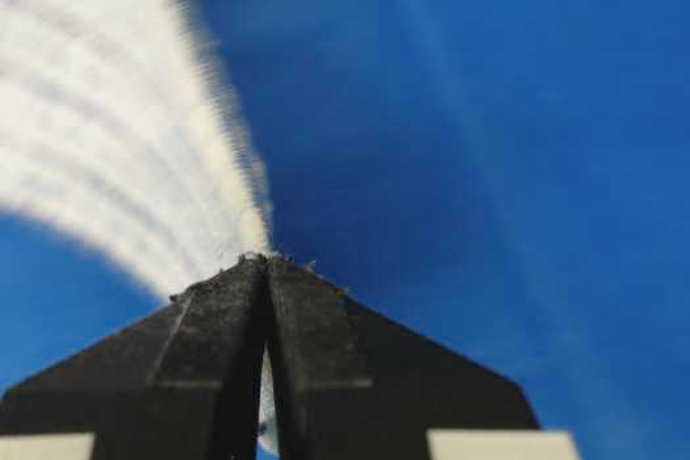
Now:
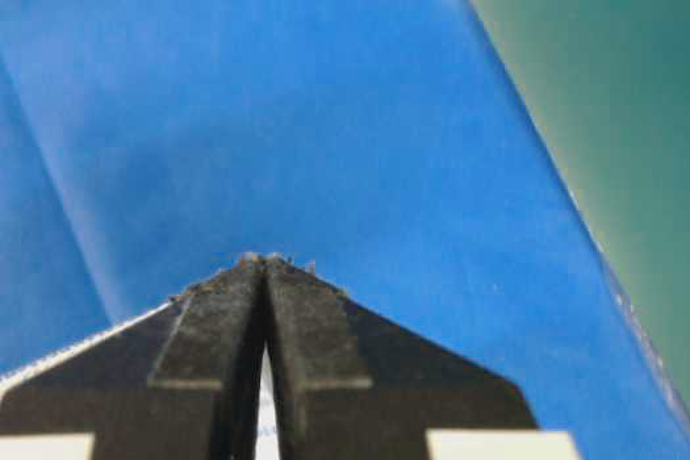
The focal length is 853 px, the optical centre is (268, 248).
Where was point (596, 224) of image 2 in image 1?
out of view
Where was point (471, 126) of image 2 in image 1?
out of view
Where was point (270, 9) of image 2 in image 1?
out of view
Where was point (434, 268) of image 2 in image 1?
out of view
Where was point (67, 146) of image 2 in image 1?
out of view
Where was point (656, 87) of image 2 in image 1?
out of view
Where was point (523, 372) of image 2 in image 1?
out of view
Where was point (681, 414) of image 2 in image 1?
out of view
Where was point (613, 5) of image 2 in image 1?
out of view
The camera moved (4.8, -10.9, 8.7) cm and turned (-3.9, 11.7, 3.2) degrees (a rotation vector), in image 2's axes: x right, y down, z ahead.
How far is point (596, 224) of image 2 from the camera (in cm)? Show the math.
Match in image 1: out of view, so can't triangulate
Depth by eye: about 30.5 cm
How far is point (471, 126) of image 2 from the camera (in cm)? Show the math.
Match in image 1: out of view, so can't triangulate
Depth by eye: about 31.2 cm
